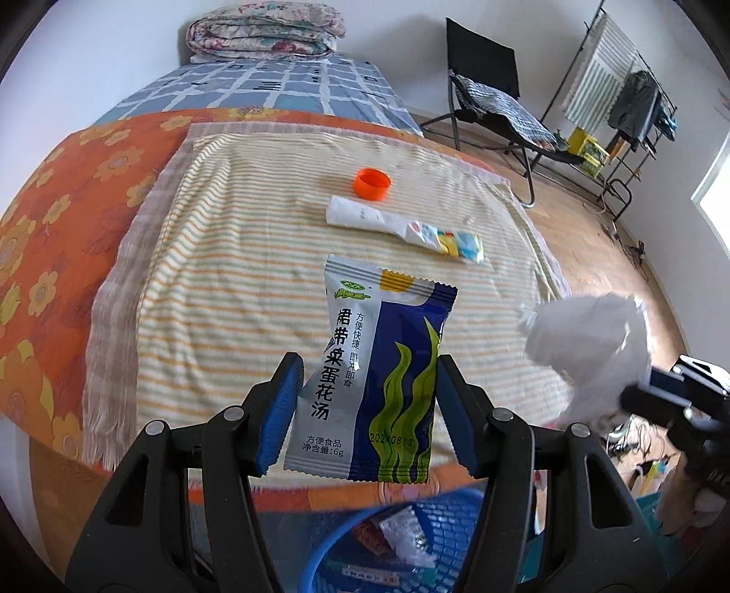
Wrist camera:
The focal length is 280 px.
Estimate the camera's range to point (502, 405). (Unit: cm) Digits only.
24

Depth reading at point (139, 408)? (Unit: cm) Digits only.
14

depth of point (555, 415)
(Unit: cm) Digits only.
25

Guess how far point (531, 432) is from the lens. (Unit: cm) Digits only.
6

